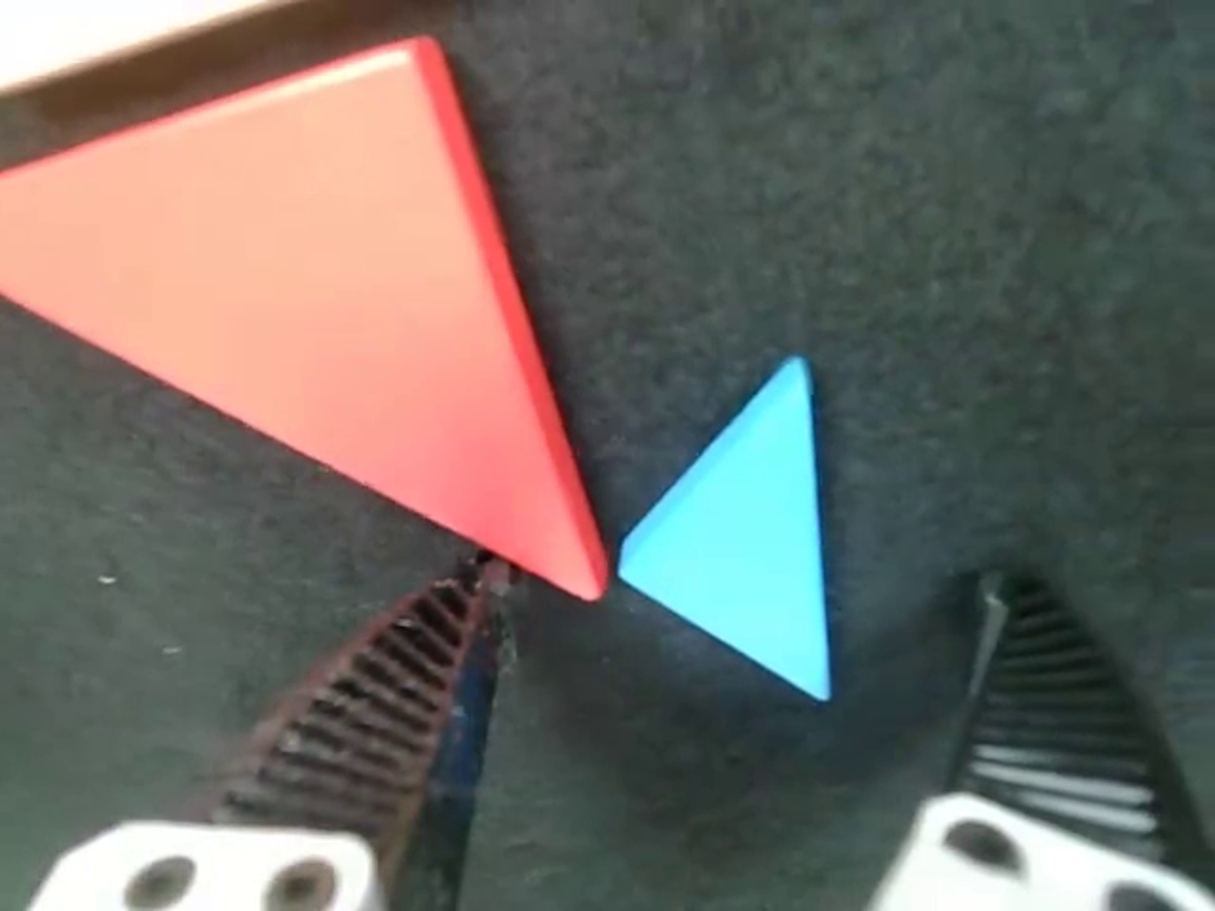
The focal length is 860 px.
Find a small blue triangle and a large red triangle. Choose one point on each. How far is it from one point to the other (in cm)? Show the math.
Small blue triangle: at (739, 541), depth ≈ 12.1 cm
Large red triangle: at (306, 285), depth ≈ 10.6 cm
Difference in the image plane ≈ 6.5 cm
Depth difference = 12.1 - 10.6 = 1.5 cm
Total distance = √(difference in the image plane² + depth difference²) = √(6.5² + 1.5²) = 6.7 cm
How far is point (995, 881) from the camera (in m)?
0.072
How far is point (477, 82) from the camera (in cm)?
9.9
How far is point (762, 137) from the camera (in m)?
0.099
